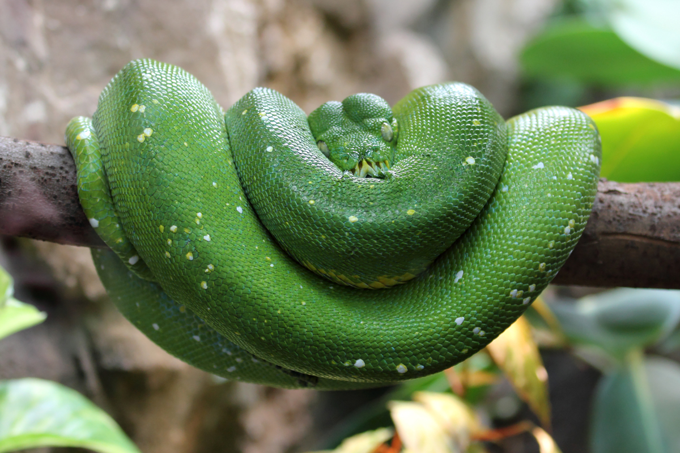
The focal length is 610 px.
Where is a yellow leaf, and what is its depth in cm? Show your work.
Pixel: (523, 367)
Edges: (508, 327), (548, 426)
Size in the image = sqrt((548 - 508)^2 + (426 - 327)^2) = 107 px
Real size ≈ 6.0 cm
Distance = focal length * real size / size in the image = 610 * 6.0 / 107 = 34.2 cm
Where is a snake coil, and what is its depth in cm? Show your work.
Pixel: (323, 214)
Edges: (86, 214), (580, 231)
Size in the image = sqrt((580 - 86)^2 + (231 - 214)^2) = 494 px
Real size ≈ 19.2 cm
Distance = focal length * real size / size in the image = 610 * 19.2 / 494 = 23.7 cm
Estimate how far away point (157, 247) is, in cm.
22.7
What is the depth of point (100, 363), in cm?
38.2
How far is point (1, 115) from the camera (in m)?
0.326
